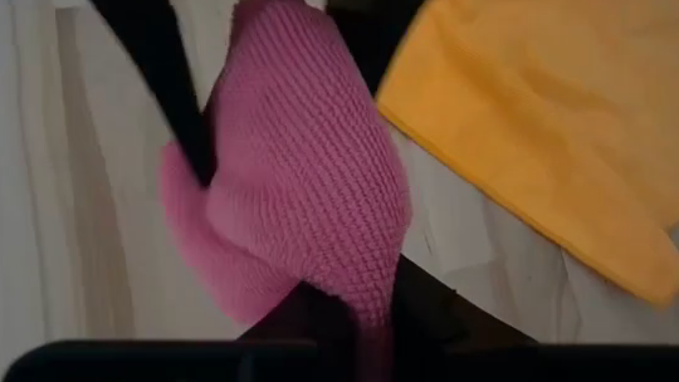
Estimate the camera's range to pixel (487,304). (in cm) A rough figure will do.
Around 28 centimetres
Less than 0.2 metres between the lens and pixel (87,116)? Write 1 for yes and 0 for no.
0
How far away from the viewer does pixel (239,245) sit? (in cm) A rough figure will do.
Around 10 centimetres
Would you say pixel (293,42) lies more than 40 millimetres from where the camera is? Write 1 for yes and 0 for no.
1
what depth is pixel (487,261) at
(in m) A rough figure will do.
Around 0.29 metres
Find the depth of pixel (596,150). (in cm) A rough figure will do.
Around 31 centimetres
